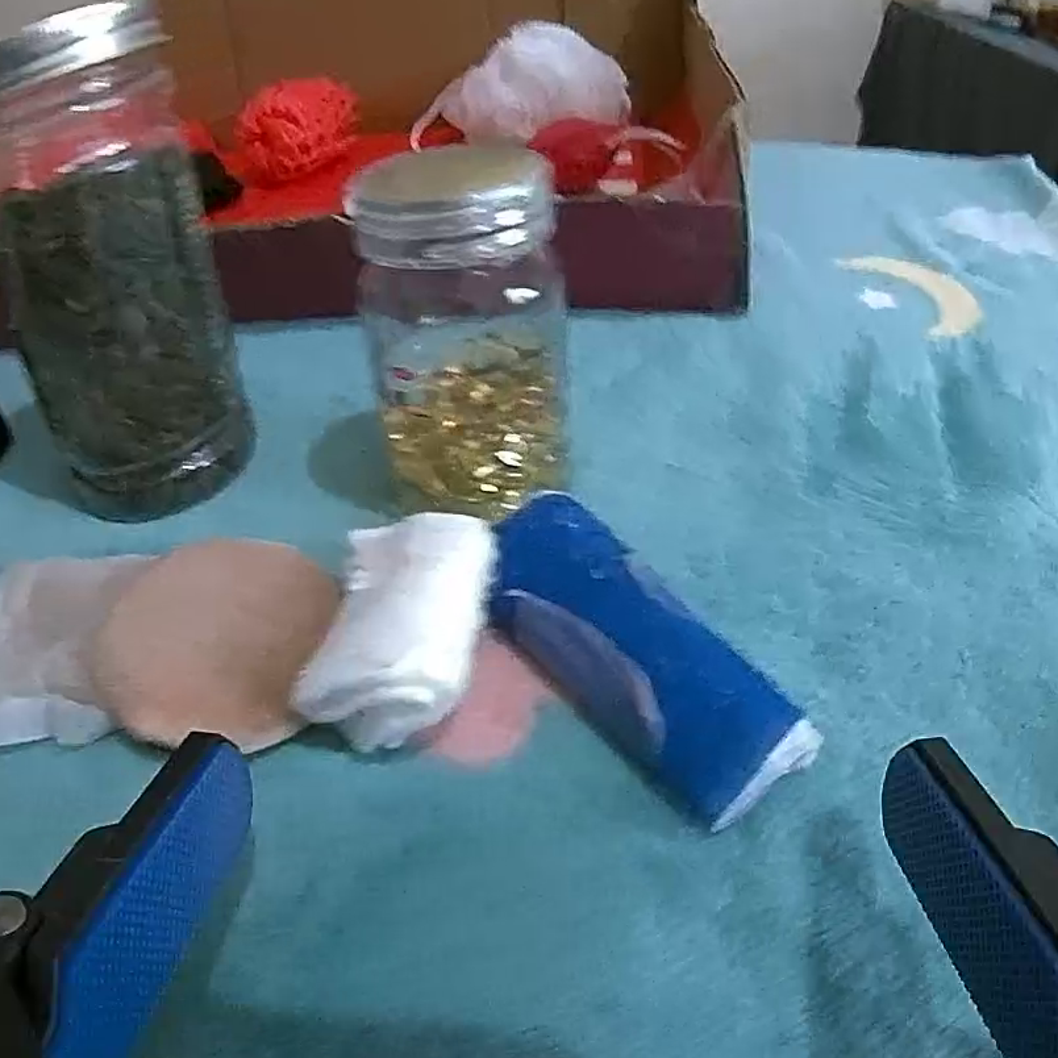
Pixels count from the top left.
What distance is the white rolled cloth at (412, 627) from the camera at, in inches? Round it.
It's 5 in away.
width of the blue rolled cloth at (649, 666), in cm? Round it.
Looks like 3 cm.
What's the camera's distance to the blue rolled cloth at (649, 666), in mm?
Maybe 134 mm.
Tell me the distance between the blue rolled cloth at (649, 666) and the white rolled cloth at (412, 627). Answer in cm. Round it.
4 cm or so.
